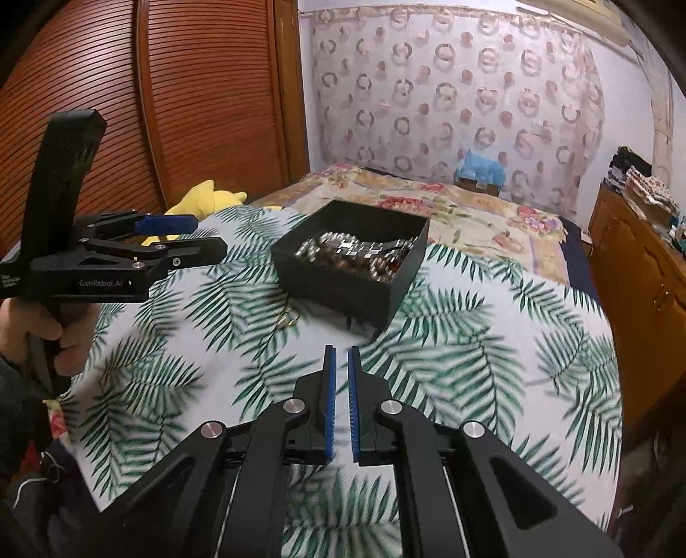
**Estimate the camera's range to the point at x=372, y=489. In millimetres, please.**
137

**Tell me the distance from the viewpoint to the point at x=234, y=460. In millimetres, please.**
63

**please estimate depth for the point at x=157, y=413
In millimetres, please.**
177

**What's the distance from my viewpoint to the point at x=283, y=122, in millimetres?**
1187

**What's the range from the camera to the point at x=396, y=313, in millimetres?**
254

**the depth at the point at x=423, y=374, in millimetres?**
202

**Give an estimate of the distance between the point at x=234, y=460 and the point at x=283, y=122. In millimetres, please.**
1494

